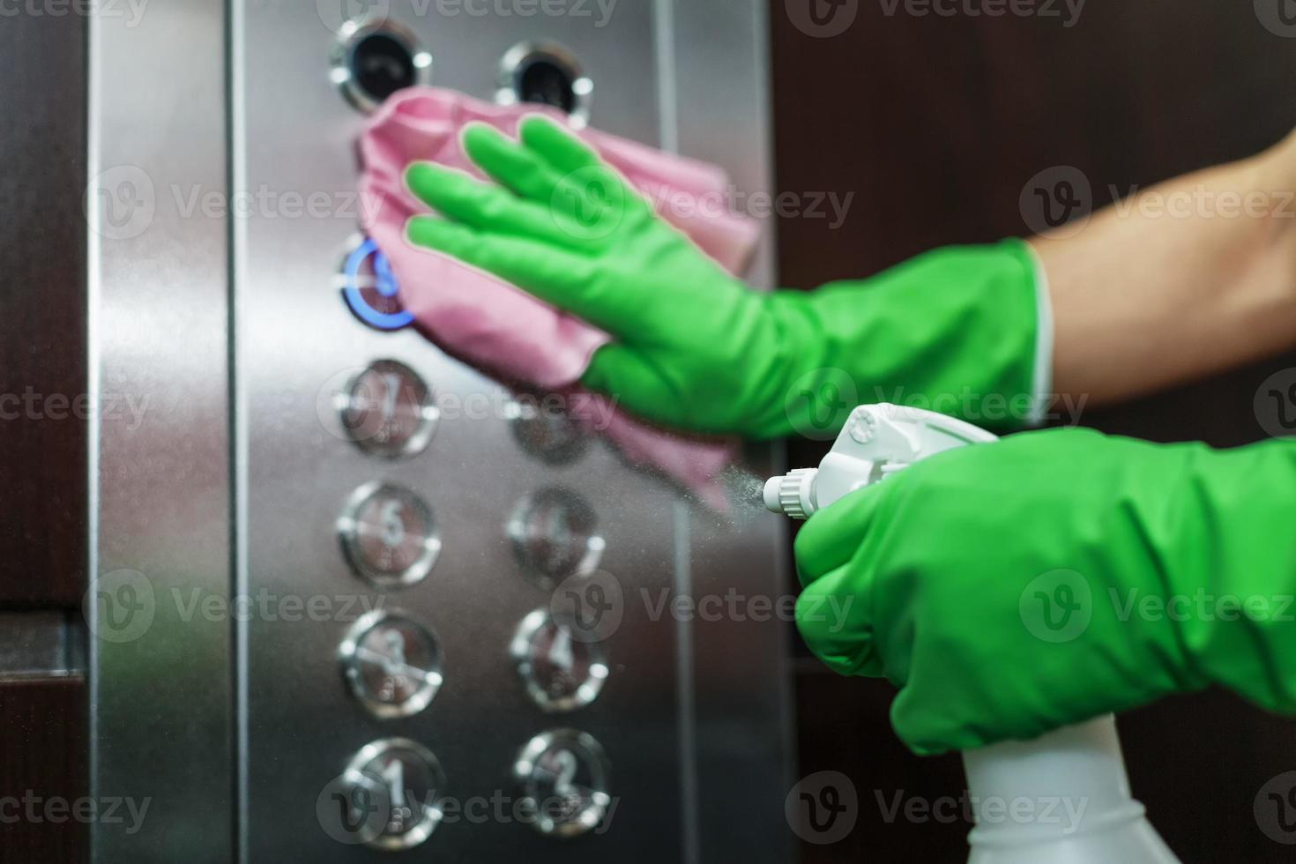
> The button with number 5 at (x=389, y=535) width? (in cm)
Maybe 4.0cm.
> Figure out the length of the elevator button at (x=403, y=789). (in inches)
Roughly 1.5in at its longest.
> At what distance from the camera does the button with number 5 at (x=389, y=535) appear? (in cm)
Close to 65.3cm.
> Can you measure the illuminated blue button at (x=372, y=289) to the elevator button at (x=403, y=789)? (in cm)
Around 17.9cm.
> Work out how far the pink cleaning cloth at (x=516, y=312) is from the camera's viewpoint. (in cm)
Approximately 66.5cm.
